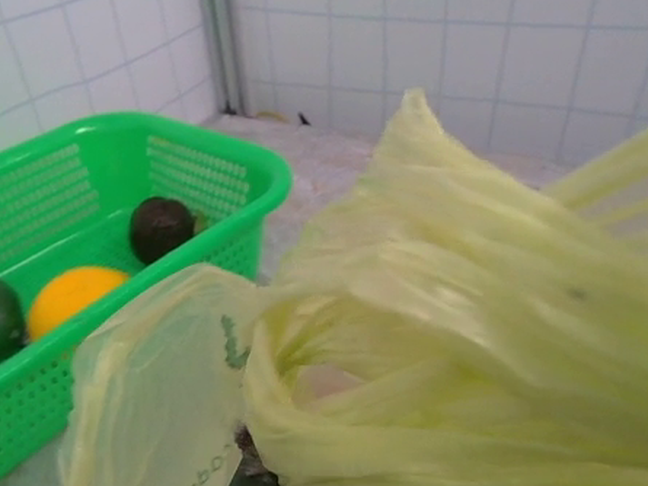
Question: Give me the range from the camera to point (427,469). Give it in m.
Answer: 0.079 m

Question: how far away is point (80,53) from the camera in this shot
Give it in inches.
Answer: 23.5 in

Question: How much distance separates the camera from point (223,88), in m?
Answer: 0.816 m

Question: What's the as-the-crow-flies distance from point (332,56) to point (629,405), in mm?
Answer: 721 mm

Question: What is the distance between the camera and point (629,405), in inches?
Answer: 3.2 in

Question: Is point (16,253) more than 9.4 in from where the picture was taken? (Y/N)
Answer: Y

